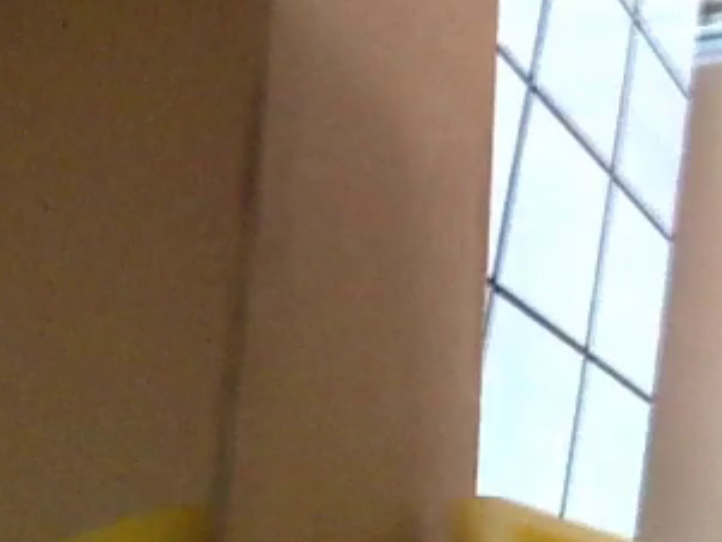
(1) From this vantage point, how far off is the point at x=181, y=425?
Solution: 134 mm.
(2) does the camera sit more than 340 mm from the point at x=605, y=181
Reply YES or NO.
Solution: YES.
(3) how much further back is the point at x=173, y=344 compared to the point at x=291, y=243
Solution: 61 mm.
(4) How much distance lies between the point at x=173, y=344 and the point at x=485, y=502, point to point?
Solution: 61 mm.
(5) Less than 250 mm from the camera: is that where the point at x=471, y=437 is? Reply YES or NO.
Solution: YES.
(6) What distance is there between the point at x=471, y=437 and the point at x=181, y=425?
Solution: 50 mm.
(7) I'd like the distance from the camera to the point at x=447, y=461.
Solution: 97 mm.
